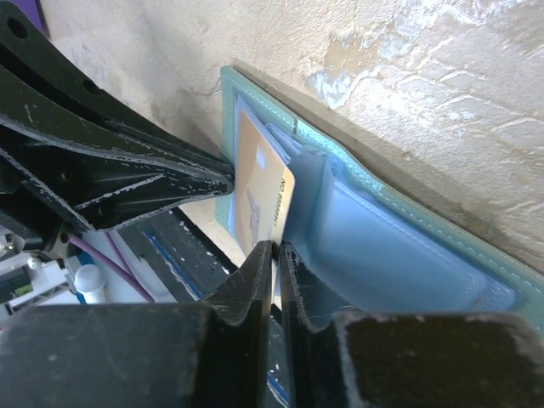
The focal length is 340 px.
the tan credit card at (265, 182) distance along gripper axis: 2.2 cm
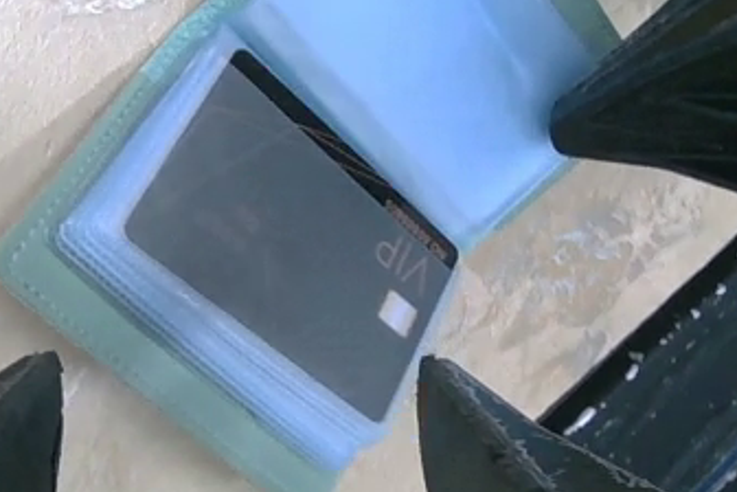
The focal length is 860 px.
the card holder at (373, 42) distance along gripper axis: 9.4 cm
